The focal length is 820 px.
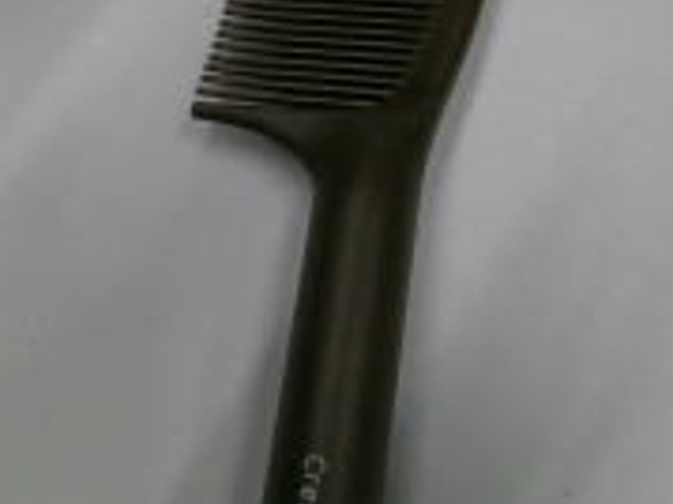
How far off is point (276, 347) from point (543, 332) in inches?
1.90

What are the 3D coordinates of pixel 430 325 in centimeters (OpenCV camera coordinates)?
(1.7, 1.3, 15.1)

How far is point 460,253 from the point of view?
155 mm

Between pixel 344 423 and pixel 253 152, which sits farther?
pixel 253 152

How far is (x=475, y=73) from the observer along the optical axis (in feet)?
0.541

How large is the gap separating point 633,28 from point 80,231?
11.8 cm

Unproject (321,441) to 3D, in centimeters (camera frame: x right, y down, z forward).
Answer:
(-0.3, 3.0, 13.0)

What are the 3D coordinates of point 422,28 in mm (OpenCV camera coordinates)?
(16, -44, 159)

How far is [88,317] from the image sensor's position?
150 mm

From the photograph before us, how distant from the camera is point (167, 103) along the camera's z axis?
16.3 centimetres

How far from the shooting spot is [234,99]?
6.19 inches

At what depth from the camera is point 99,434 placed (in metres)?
0.145

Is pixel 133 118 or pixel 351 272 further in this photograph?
pixel 133 118

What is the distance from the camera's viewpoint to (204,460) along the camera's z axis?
144mm

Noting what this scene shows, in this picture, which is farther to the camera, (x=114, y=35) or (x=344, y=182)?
(x=114, y=35)

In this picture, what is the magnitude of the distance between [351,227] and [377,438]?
0.035 m

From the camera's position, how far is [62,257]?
15.3 centimetres

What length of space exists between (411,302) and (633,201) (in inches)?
1.83

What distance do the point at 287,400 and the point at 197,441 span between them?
0.022m

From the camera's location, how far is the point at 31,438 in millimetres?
144

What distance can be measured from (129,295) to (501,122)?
0.079 m
